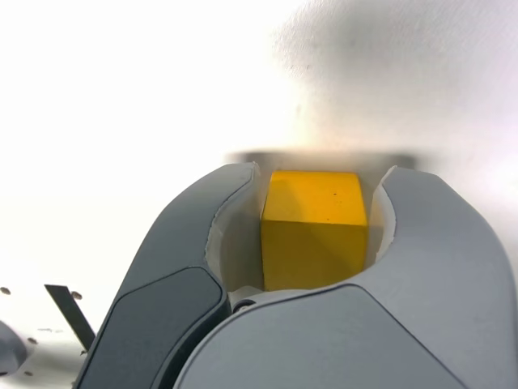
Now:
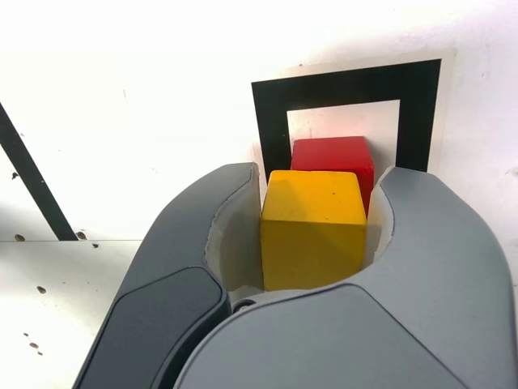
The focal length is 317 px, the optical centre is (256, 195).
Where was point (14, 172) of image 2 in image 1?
[83, 350]
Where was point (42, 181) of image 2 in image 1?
hidden
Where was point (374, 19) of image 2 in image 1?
hidden
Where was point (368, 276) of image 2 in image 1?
on the gripper
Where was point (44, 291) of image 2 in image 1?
out of view
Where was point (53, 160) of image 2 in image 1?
hidden
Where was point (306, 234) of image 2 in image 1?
moved
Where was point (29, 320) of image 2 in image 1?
out of view
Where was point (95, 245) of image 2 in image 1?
out of view
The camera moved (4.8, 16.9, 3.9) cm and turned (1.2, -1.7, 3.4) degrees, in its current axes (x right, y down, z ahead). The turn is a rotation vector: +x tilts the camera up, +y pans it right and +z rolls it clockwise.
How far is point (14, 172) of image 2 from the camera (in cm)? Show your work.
In image 1: (83, 350)
Lens distortion: small
Corrected for the turn = (83, 350) rotated by (-1.2, 1.7, -3.4) degrees = (103, 366)
Shift in y = 366 - 172 = 194 px
Pixels from centre = 366 - 195 = 171 px
Depth = (focal length * move down - pixels from centre * move ahead) / shift = (317 * 16.9 - 171 * 3.9) / 194 = (5357.3 - 666.9) / 194 = 4690.4 / 194 = 24.2 cm
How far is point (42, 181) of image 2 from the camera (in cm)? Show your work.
In image 1: hidden, so can't triangulate
Depth by eye: about 23.9 cm
